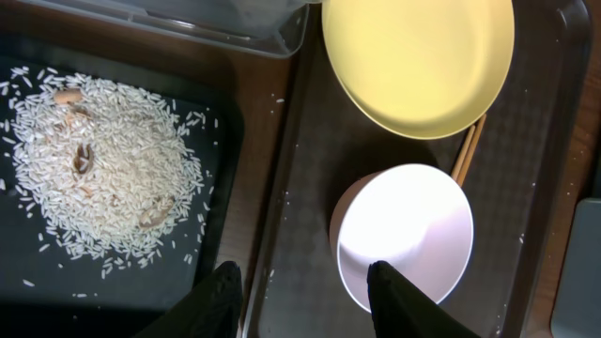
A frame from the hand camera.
how far ahead of the gripper tips is the white bowl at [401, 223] along its axis
I need it in centimeters. Answer in JSON.
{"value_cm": 15.6}

Project the fingertip-to-black tray at [339, 148] vector onto the approach axis: how long is it (centimeters)? Answer in JSON.
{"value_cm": 16.8}

Is the black tray at [339, 148] on the gripper's right or left side? Answer in JSON.
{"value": "right"}

By how much, and which way, is the white bowl off to the side of the gripper (centimeters)? Answer in JSON. Use signs: + is right.
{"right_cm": 8.9}

